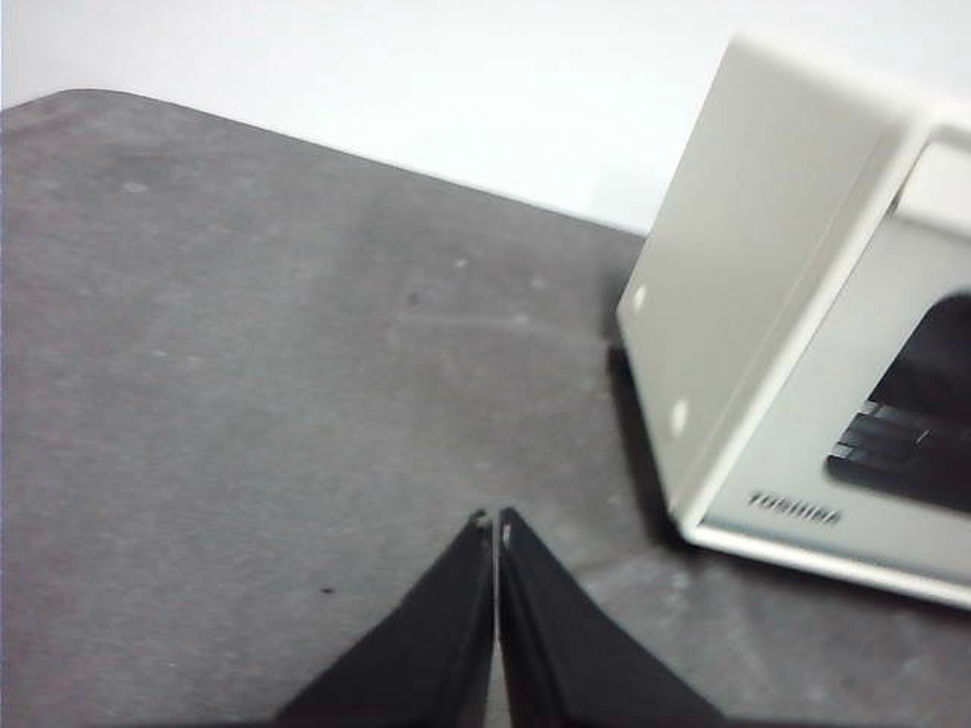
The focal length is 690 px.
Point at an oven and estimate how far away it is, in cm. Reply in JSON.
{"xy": [789, 319], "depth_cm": 24.4}
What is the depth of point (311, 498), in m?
0.284
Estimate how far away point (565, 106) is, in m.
0.650
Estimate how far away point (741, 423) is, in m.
0.261
